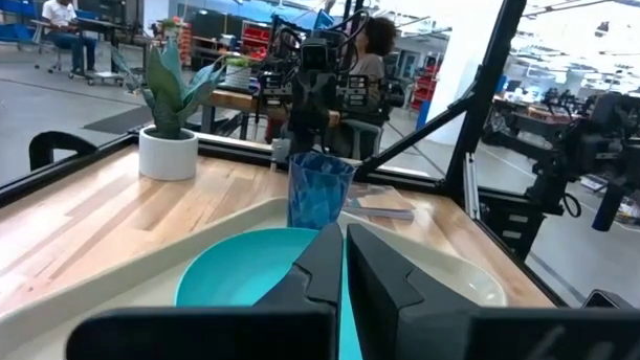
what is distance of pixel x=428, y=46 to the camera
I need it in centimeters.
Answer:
Estimated at 480.0cm.
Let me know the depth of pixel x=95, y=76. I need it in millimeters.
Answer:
Maybe 5225mm.
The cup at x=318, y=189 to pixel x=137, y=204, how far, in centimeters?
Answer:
The distance is about 27.0cm.
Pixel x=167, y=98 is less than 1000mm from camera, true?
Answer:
yep
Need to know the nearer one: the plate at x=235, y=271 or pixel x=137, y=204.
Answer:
The closer one is the plate at x=235, y=271.
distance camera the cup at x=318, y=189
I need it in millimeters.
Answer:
About 442mm.
